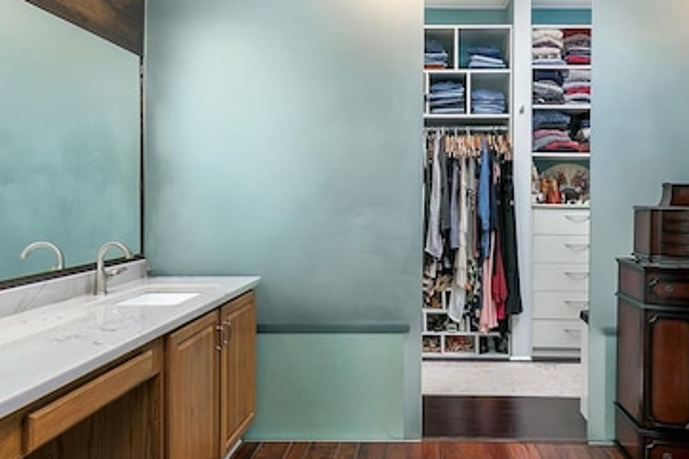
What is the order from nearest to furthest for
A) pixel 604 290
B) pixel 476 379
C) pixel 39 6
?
pixel 39 6, pixel 604 290, pixel 476 379

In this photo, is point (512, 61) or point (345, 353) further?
point (512, 61)

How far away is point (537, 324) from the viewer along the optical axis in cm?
424

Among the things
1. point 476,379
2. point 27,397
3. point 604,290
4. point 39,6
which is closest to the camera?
point 27,397

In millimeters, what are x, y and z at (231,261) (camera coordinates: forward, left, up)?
(3118, 575, -161)

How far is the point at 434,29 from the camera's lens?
433cm

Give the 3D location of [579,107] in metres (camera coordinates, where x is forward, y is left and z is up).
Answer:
(4.18, -1.82, 0.94)

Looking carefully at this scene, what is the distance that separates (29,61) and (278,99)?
1.16 metres

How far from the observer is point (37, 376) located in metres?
1.46

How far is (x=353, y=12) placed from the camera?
2963 mm

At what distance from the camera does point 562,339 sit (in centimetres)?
421

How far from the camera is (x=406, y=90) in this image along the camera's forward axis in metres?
2.96

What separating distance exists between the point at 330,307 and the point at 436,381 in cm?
130

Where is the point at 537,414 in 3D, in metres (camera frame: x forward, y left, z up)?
(3.28, -1.13, -1.07)

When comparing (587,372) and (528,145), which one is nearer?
(587,372)

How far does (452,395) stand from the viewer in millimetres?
3673

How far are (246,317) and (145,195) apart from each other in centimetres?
86

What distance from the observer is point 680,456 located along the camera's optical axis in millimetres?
2446

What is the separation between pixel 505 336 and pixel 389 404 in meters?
1.72

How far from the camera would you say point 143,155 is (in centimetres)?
309

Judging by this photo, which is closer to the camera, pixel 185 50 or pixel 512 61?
pixel 185 50

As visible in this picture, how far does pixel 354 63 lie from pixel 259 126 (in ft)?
1.96

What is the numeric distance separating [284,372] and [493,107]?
8.33 ft
